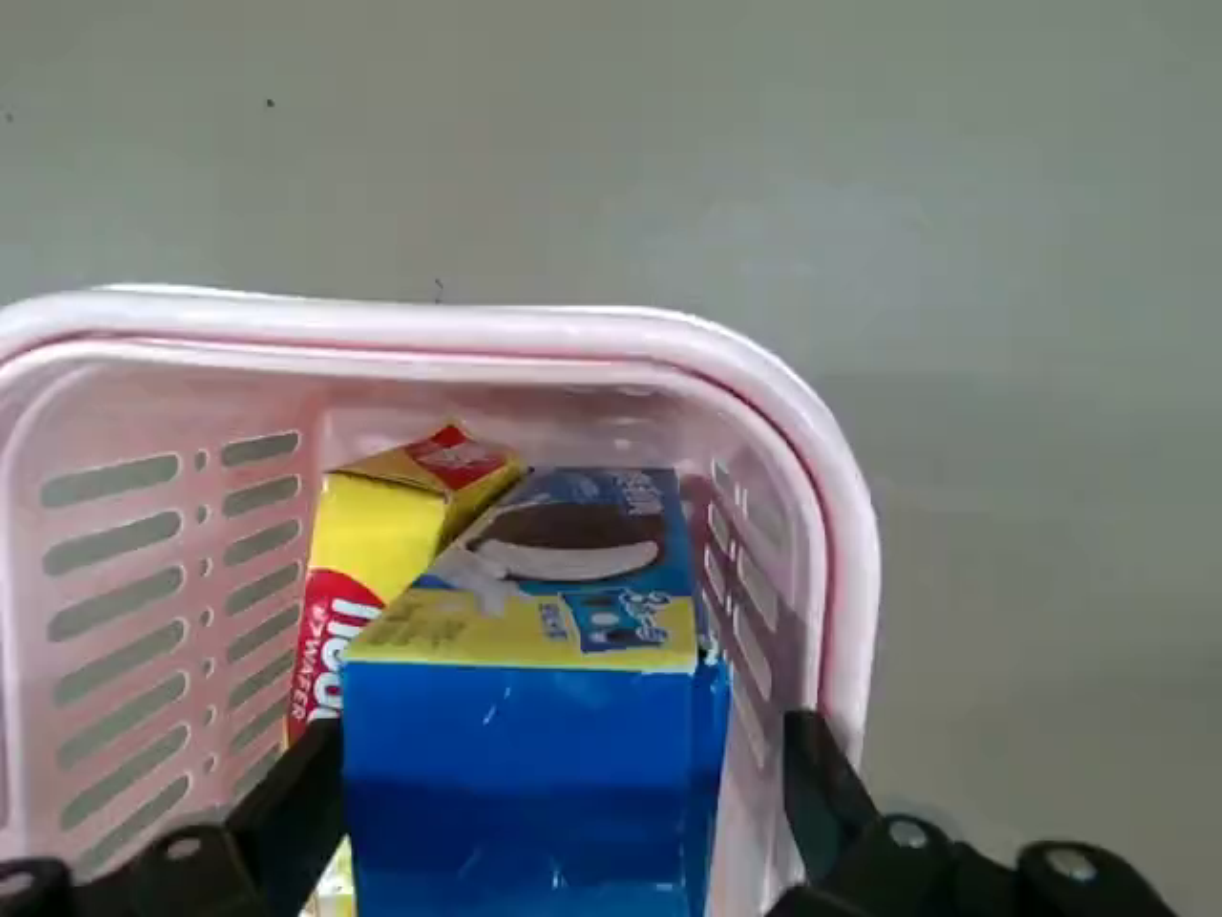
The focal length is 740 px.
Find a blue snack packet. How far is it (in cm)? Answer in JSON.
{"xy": [543, 747], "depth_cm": 12.1}
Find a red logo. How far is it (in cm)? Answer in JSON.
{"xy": [329, 618], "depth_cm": 20.9}
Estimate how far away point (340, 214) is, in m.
0.283
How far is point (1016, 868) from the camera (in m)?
0.093
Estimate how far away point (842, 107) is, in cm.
26.8
